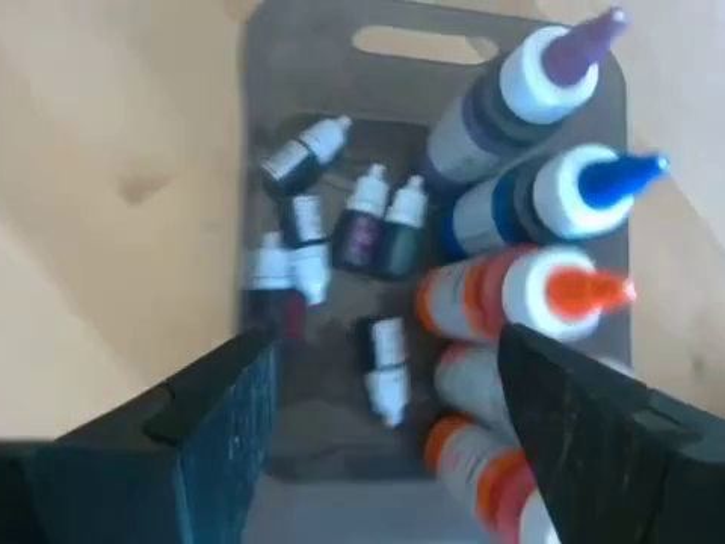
Depth comparison of the spot at pixel (206,381) and the spot at pixel (83,154): the farther is the spot at pixel (83,154).
The range from the camera to the spot at pixel (361,496) is twenty-three centimetres.
Of the spot at pixel (613,286) and the spot at pixel (287,452), nearest the camera position is the spot at pixel (613,286).
